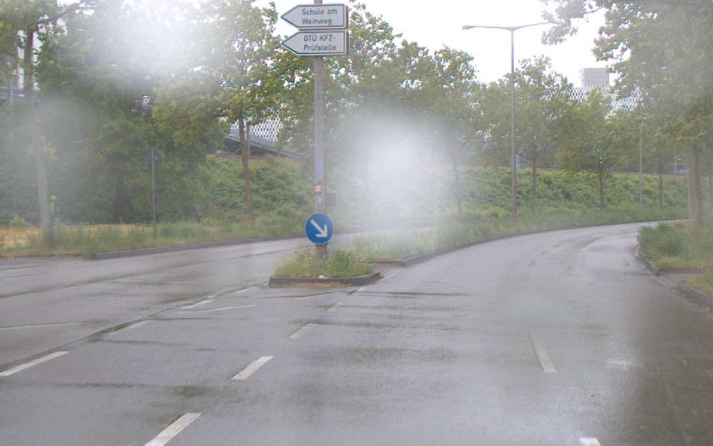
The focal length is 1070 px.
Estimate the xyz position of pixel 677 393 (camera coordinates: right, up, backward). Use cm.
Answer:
(264, -134, -871)

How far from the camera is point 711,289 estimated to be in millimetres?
17768

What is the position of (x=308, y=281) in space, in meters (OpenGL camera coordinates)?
(-0.88, -1.03, -20.01)

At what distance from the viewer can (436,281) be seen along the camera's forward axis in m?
21.1

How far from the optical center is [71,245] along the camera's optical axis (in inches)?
1142

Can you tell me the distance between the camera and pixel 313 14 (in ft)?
68.7

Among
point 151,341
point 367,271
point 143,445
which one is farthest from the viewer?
point 367,271

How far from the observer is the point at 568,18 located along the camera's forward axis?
26.4 meters

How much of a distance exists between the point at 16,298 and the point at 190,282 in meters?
4.14

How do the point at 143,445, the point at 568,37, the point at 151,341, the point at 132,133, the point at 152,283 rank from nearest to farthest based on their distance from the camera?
the point at 143,445 < the point at 151,341 < the point at 152,283 < the point at 568,37 < the point at 132,133

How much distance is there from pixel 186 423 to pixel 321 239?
13751mm

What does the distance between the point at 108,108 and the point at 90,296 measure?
59.3m

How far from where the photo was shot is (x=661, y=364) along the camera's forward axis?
1021 cm

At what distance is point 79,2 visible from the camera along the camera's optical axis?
2875 centimetres

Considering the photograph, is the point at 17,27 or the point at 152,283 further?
the point at 17,27

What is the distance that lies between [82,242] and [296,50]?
38.4 ft

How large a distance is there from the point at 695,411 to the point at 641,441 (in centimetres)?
125

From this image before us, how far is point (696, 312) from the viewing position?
15927 millimetres

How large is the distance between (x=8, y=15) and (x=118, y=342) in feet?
52.9

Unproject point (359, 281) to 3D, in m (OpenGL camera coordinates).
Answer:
(0.05, -1.04, -20.35)

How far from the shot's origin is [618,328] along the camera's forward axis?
13.2 m

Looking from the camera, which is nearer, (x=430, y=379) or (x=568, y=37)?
(x=430, y=379)

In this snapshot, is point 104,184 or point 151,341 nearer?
point 151,341
